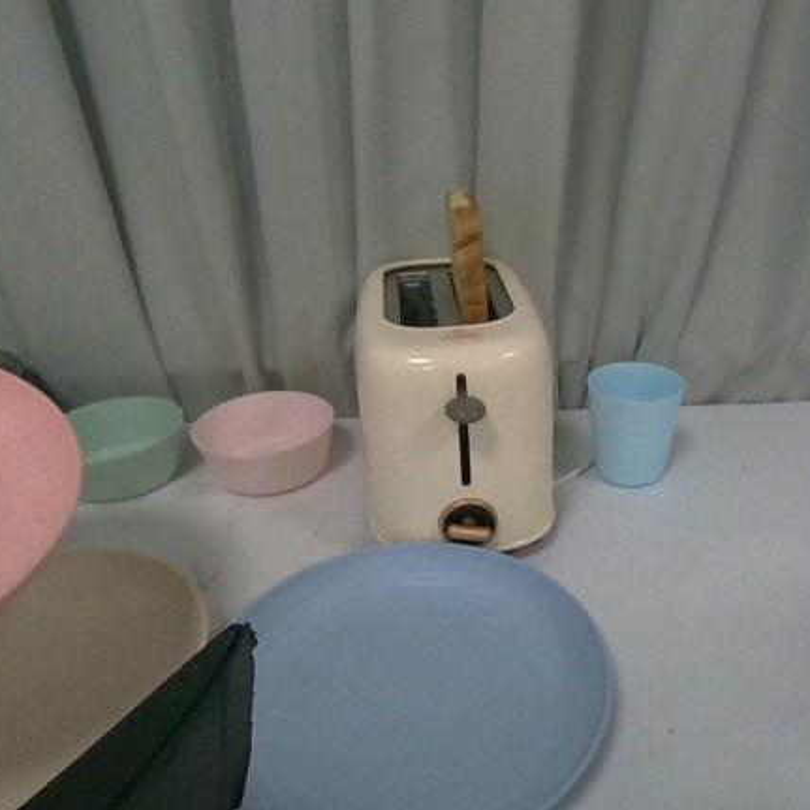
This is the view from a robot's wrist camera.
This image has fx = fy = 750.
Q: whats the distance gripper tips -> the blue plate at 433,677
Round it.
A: 0.36 m
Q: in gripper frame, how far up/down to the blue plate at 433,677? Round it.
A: down: 0.26 m
